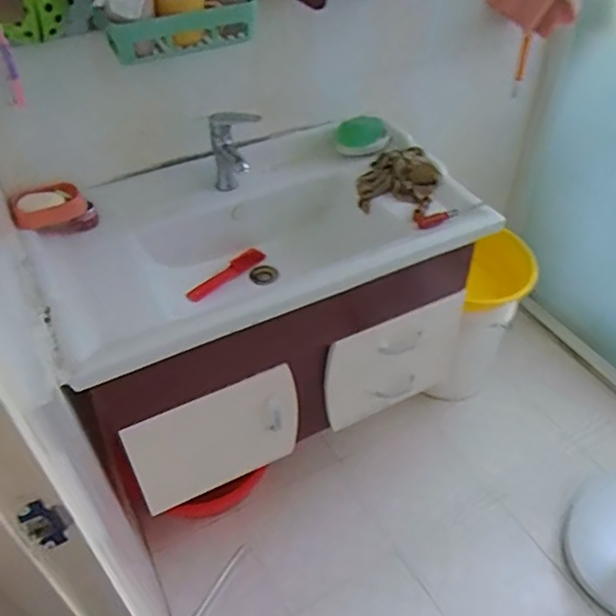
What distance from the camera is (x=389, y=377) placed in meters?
1.301

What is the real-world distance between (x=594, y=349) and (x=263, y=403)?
1065 mm

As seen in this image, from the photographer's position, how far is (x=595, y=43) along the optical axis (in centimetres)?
138.5

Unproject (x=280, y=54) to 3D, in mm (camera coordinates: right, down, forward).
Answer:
(-51, -468, 1095)

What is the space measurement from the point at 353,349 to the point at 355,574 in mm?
579

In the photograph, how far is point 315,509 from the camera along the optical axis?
1485 mm

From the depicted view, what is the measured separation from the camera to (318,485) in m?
1.530

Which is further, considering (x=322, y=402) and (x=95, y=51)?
(x=322, y=402)

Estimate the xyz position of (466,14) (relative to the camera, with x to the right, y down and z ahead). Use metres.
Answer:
(0.381, -0.707, 1.428)

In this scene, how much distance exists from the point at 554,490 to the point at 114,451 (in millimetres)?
1127

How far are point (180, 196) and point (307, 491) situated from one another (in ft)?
2.646

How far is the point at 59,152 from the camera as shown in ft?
3.654

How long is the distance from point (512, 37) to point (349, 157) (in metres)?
0.617

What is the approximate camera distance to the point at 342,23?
1.151 meters

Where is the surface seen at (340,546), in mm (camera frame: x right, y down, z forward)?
(77, 576, 1429)

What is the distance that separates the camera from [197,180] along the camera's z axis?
1.212 metres

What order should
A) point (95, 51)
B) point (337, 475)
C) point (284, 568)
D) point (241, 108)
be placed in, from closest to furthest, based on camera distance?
point (95, 51) → point (241, 108) → point (284, 568) → point (337, 475)

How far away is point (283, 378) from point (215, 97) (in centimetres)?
54.9

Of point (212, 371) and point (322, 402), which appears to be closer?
point (212, 371)

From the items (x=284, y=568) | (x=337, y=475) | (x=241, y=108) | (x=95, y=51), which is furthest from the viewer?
(x=337, y=475)

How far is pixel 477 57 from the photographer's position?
153.7cm

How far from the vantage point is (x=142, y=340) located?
3.017 feet

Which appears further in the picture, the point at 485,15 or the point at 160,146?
the point at 485,15
